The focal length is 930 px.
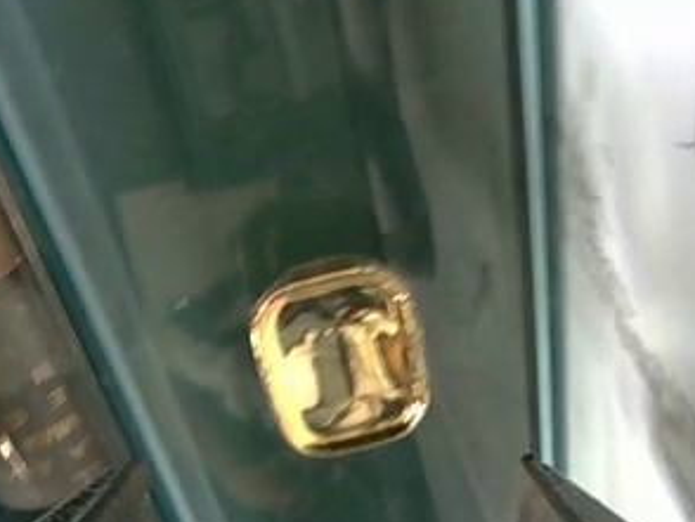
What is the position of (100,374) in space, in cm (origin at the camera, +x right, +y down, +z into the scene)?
(-4.3, 2.0, 15.9)

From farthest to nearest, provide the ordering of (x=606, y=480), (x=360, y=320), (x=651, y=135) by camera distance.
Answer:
1. (x=606, y=480)
2. (x=360, y=320)
3. (x=651, y=135)

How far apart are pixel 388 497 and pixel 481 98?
3.47 inches

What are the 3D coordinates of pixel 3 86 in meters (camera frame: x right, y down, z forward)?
(-0.048, -0.024, 0.130)

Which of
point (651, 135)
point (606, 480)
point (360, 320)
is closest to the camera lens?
point (651, 135)

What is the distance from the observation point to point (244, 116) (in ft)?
0.461

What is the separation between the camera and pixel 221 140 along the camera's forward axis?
0.142 m

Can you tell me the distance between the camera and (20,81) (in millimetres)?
131

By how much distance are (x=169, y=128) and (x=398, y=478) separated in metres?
0.090

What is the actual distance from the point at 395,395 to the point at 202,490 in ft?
0.161

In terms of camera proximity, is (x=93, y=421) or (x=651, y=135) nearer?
(x=651, y=135)

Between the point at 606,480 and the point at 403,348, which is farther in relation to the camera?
the point at 606,480

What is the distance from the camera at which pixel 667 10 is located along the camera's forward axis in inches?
4.25

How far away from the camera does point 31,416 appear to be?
0.160 m

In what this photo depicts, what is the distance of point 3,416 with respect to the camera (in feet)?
0.522

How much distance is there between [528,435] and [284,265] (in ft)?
0.229

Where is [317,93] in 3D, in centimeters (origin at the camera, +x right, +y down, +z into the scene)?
(-0.4, -2.5, 14.1)

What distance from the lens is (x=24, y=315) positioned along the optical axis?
0.151 metres

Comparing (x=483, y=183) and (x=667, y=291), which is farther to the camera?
(x=483, y=183)

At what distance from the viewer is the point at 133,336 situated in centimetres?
15.7

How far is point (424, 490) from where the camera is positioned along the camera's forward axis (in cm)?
19.3

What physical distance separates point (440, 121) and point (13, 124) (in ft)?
0.210

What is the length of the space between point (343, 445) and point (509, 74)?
0.221ft
